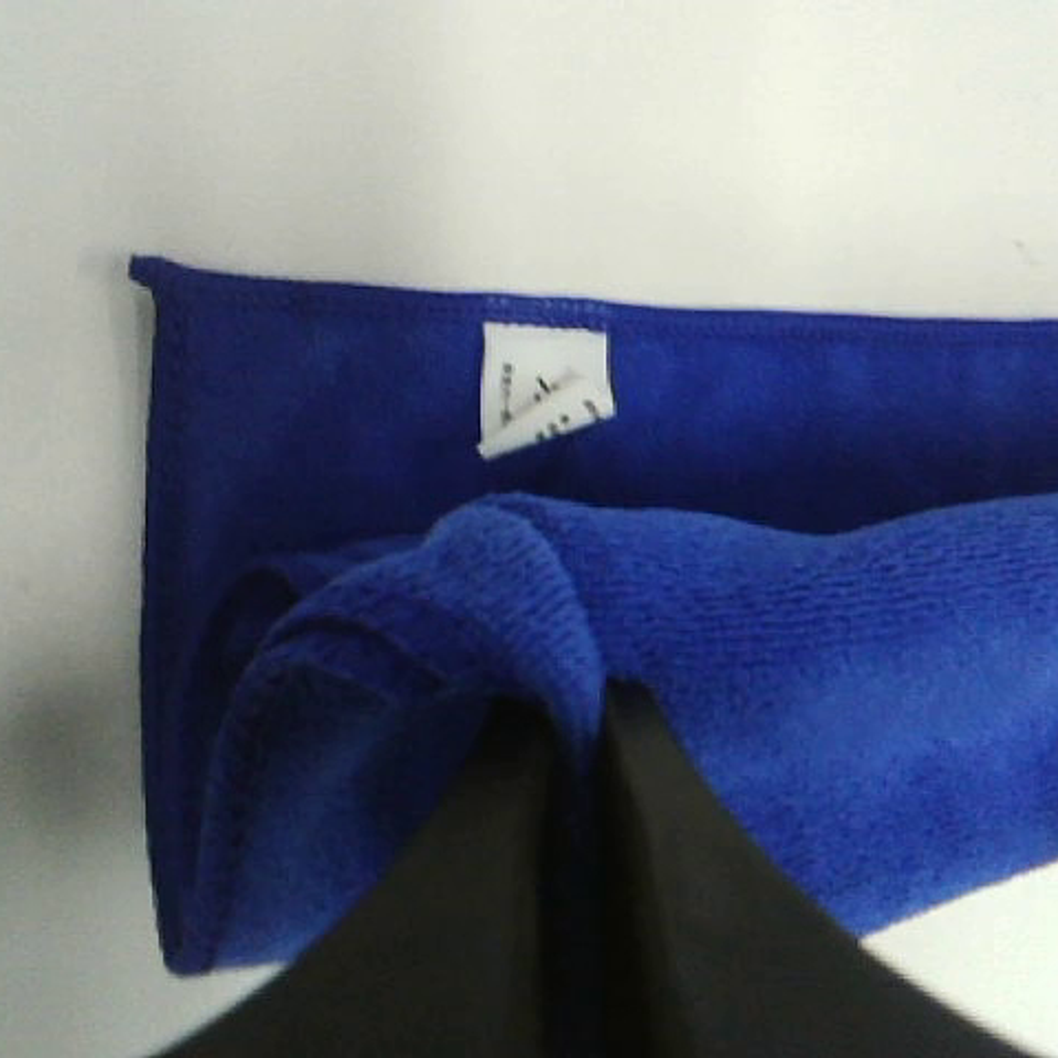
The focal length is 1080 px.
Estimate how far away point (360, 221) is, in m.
0.196
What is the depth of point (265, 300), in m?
0.185
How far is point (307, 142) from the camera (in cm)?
19.3
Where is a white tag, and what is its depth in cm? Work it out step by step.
Pixel: (543, 391)
Opposite edges: (480, 390), (610, 394)
Size in pixels = √((610 − 480)² + (394 − 390)²) = 130 px
Real size ≈ 2.5 cm
Distance = focal length × real size ÷ size in pixels = 1080 × 2.5 ÷ 130 = 20.8 cm
